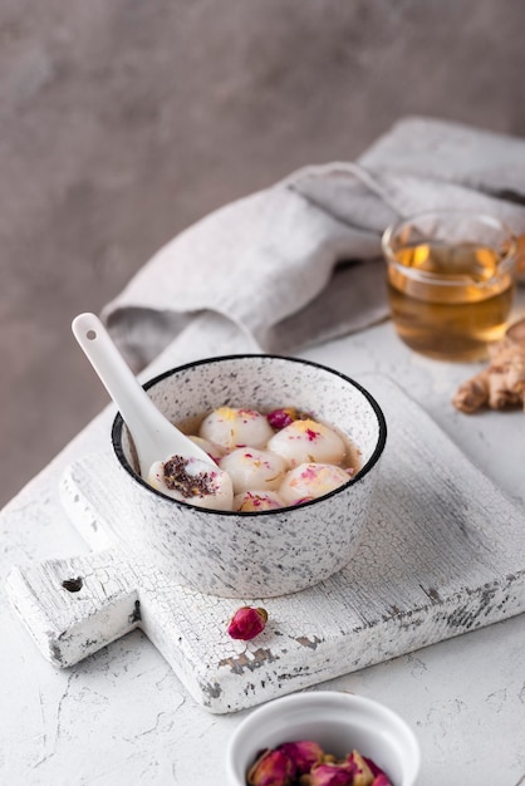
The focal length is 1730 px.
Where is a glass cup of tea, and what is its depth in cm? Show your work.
Pixel: (450, 281)
Edge pixels: (446, 210), (455, 359)
Size in the image = √((455 - 446)² + (359 - 210)²) = 149 px
Physical size ≈ 8.5 cm
Depth = focal length × physical size / size in the image = 1730 × 8.5 / 149 = 98.7 cm
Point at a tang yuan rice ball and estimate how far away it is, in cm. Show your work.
Pixel: (192, 482)
Edge pixels: (150, 468), (232, 495)
Size in the image = √((232 - 150)² + (495 - 468)²) = 86 px
Physical size ≈ 3.9 cm
Depth = focal length × physical size / size in the image = 1730 × 3.9 / 86 = 78.5 cm
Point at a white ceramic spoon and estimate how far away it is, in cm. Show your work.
Pixel: (147, 416)
Edge pixels: (74, 320), (222, 509)
Size in the image = √((222 - 74)² + (509 - 320)²) = 240 px
Physical size ≈ 11.0 cm
Depth = focal length × physical size / size in the image = 1730 × 11.0 / 240 = 79.3 cm
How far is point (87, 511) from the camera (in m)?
0.832
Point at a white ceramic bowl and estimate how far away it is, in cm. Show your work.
Pixel: (255, 534)
Edge pixels: (182, 581), (333, 371)
Size in the image = √((333 - 182)² + (581 - 371)²) = 259 px
Physical size ≈ 11.5 cm
Depth = focal length × physical size / size in the image = 1730 × 11.5 / 259 = 76.8 cm
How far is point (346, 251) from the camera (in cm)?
107.1
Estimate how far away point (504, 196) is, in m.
1.103
